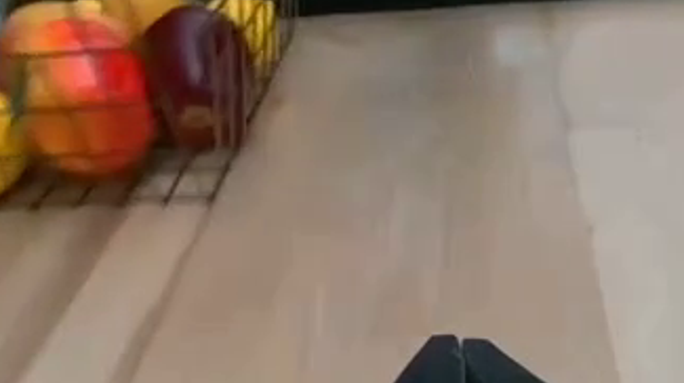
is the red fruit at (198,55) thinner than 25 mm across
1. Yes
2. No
2
